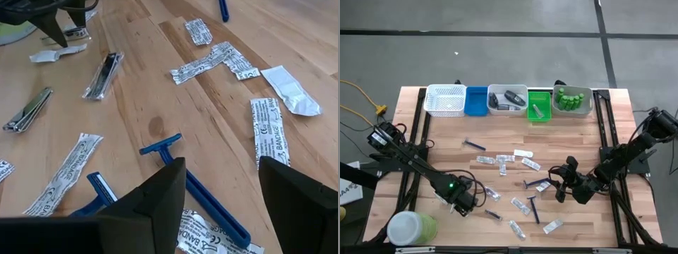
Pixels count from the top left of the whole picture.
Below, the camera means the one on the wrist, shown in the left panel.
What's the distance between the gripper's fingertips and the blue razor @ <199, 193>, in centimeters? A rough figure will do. around 8 centimeters
